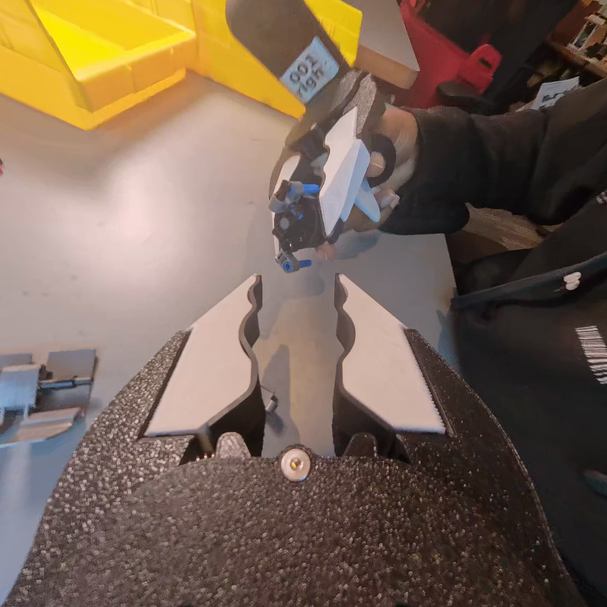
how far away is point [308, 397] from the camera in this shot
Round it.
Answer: approx. 0.19 meters
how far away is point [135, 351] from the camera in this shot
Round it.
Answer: approx. 0.17 meters
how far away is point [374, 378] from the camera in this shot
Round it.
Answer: approx. 0.08 meters
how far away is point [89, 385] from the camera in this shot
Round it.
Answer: approx. 0.16 meters
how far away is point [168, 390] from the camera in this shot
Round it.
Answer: approx. 0.07 meters
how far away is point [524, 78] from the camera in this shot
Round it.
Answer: approx. 2.31 meters
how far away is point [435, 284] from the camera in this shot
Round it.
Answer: approx. 0.29 meters
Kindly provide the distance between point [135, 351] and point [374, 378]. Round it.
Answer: approx. 0.17 meters
